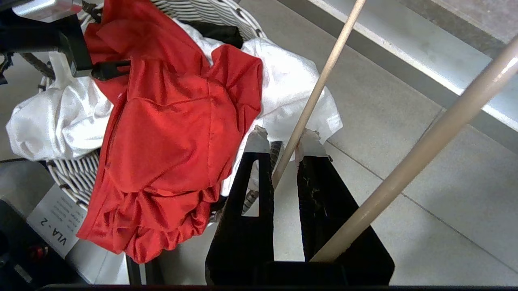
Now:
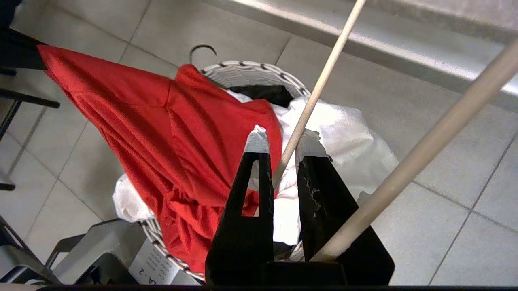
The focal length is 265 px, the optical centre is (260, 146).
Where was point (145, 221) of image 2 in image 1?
[51, 161]
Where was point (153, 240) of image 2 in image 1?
[62, 183]
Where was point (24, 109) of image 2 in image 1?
out of view
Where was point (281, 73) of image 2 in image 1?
[238, 9]
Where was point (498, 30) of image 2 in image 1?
[445, 14]
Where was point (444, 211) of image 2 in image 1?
[367, 183]
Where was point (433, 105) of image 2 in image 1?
[373, 84]
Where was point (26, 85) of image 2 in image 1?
out of view
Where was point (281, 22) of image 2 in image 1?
out of view
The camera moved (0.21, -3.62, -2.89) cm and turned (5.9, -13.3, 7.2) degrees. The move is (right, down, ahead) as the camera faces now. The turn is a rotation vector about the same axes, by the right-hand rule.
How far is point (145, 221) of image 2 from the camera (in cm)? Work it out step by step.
Match in image 1: (51, 161)
Lens distortion: small
Corrected for the turn = (51, 161) rotated by (-5.9, 13.3, -7.2) degrees = (139, 204)
Parallax in y = 204 - 221 = -17 px
Pixels from centre = 204 - 146 = 58 px
Depth = (focal length * move down - pixels from centre * move ahead) / parallax = (265 * (-3.62) - 58 * (-2.89)) / (-17) = (-959.3 - (-167.62)) / (-17) = -791.68 / (-17) = 46.6 cm
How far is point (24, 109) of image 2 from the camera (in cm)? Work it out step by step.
Match in image 1: out of view, so can't triangulate
Estimated depth: about 120.4 cm
